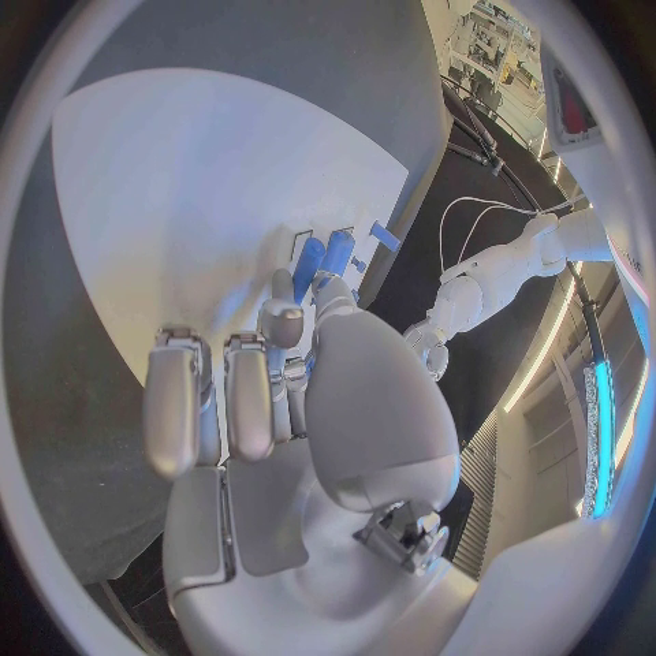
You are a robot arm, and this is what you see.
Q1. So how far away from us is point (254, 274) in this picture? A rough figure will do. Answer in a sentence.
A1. Seen from the camera, point (254, 274) lies at a depth of 117 millimetres.

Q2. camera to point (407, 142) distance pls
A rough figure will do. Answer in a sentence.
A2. From the look of it, point (407, 142) is 189 millimetres from the camera.

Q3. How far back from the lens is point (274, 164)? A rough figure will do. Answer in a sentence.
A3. From the viewpoint of this photo, point (274, 164) is 82 millimetres away.

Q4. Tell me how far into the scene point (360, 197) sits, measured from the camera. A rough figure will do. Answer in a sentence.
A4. Relative to the camera, point (360, 197) sits at a depth of 171 millimetres.

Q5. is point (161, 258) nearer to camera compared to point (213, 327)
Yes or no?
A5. yes

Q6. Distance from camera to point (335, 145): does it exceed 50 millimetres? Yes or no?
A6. yes

